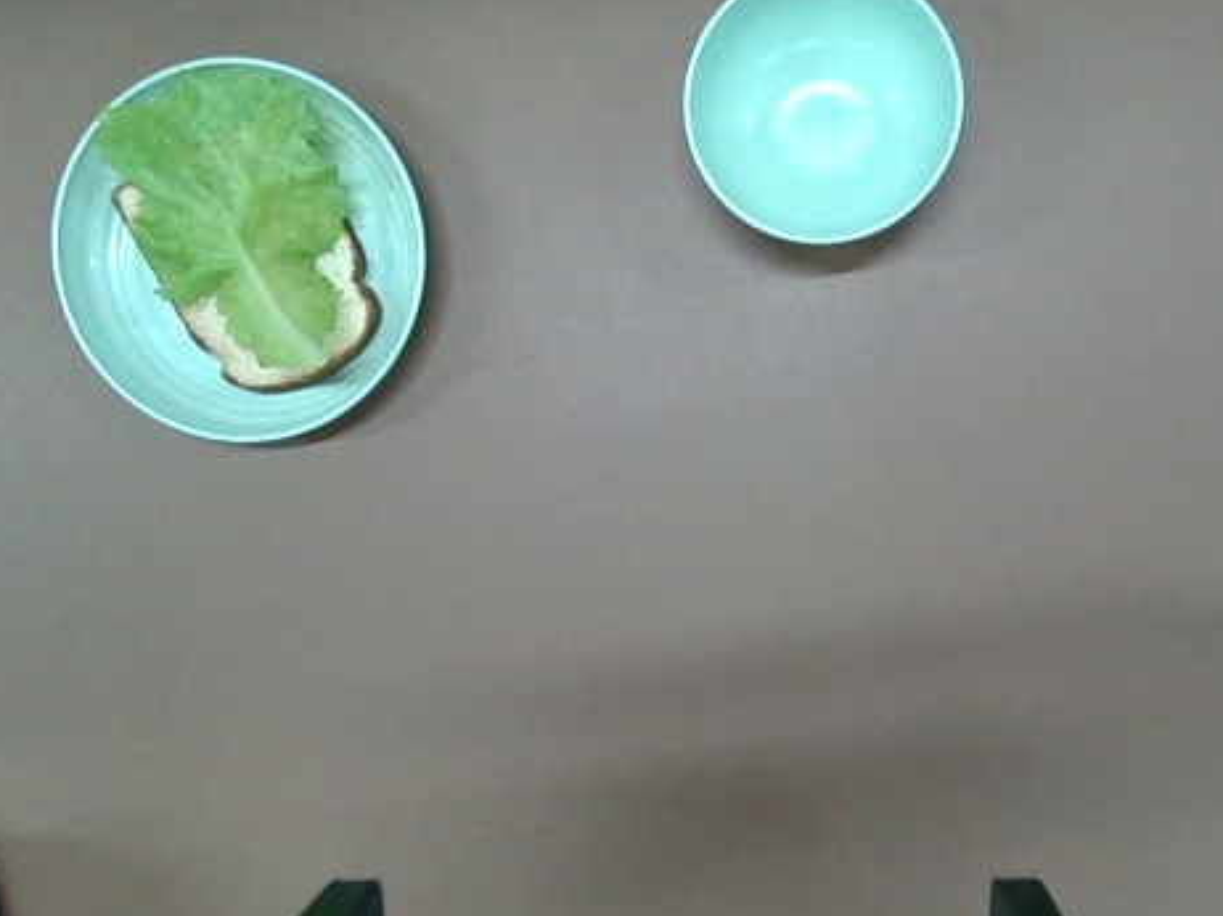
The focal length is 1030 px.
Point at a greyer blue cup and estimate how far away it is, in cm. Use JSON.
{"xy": [827, 80], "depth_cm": 53.7}
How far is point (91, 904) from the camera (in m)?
0.60
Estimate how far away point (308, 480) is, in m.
0.58
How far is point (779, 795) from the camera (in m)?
0.58
